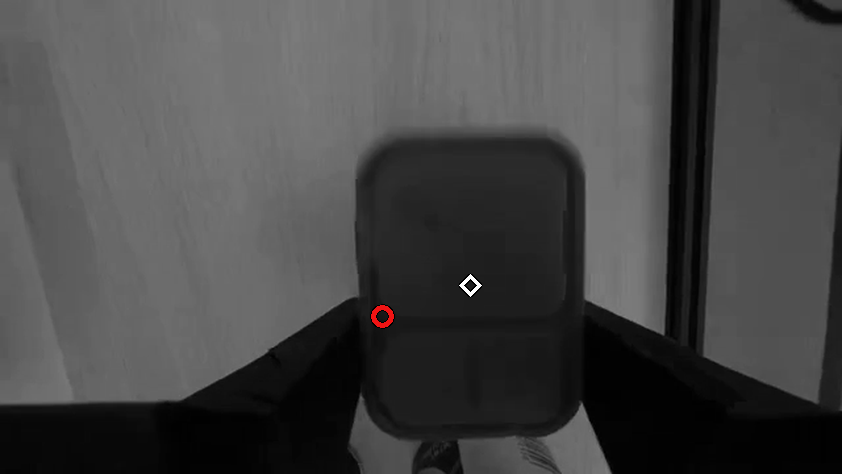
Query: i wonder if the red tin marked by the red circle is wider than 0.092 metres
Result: No.
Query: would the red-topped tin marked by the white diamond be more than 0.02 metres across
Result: Yes.
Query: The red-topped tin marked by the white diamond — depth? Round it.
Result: 0.09 metres.
